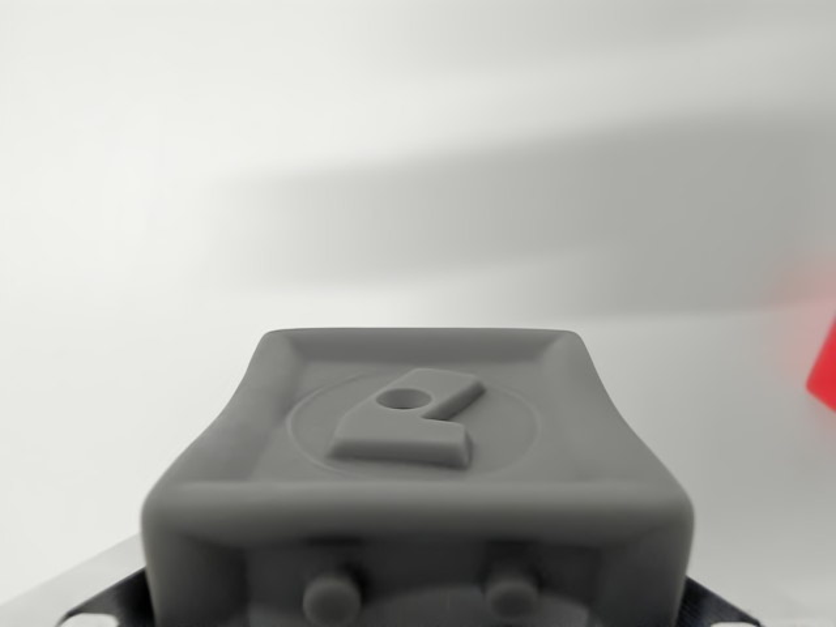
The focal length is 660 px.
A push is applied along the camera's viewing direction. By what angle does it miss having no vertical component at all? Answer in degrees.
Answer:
73
